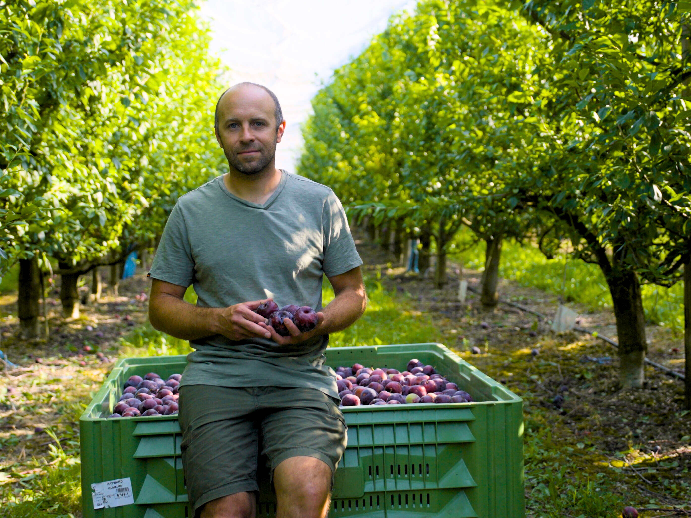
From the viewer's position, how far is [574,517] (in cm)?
368

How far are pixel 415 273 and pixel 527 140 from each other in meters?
11.6

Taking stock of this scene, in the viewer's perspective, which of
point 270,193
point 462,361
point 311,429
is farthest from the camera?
point 462,361

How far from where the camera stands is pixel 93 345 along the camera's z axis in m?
9.49

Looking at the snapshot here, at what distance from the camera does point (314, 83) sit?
24122 millimetres

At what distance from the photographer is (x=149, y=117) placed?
796cm

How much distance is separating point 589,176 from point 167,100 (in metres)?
6.45

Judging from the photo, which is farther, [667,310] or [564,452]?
[667,310]

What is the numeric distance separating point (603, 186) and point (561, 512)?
1717 mm

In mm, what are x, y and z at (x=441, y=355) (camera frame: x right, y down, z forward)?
(491, 495, 3779)

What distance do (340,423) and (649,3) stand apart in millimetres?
3222

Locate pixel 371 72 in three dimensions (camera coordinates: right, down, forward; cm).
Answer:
(57, -406, 1614)

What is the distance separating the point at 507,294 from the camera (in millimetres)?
12488

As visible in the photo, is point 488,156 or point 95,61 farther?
point 488,156

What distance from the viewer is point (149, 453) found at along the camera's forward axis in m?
2.50

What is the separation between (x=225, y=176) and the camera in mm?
2941

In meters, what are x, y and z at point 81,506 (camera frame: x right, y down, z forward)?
(-1.49, 1.40, 4.17)

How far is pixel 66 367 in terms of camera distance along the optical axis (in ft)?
26.9

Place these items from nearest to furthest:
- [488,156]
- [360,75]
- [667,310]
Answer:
[488,156] < [667,310] < [360,75]

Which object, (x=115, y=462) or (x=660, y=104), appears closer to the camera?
(x=115, y=462)

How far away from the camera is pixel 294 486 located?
226cm

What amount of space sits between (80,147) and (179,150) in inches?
189

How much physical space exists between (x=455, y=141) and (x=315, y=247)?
154 inches
